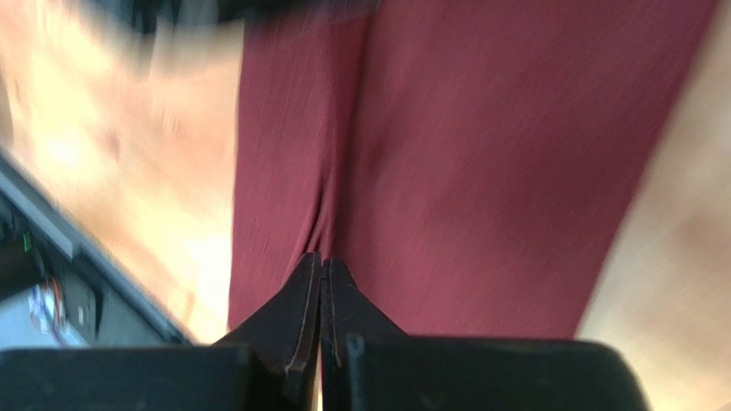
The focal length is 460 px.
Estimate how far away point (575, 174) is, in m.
0.155
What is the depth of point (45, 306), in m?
0.496
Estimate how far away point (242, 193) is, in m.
0.258
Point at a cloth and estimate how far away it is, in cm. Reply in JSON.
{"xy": [453, 118], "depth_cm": 17.3}
